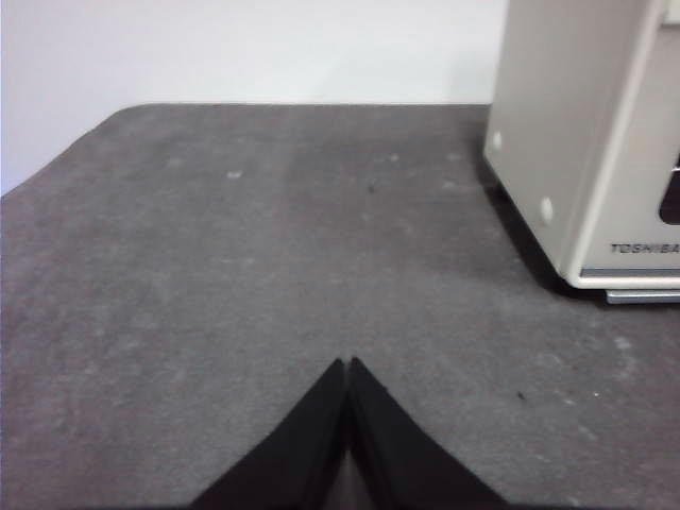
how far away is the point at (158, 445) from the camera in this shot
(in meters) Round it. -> About 0.23 meters
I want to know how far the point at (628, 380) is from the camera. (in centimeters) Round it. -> About 27 centimeters
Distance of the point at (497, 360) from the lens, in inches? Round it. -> About 11 inches
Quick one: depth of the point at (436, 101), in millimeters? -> About 714 millimeters
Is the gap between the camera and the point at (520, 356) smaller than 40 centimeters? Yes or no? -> Yes
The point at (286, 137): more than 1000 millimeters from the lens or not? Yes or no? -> No
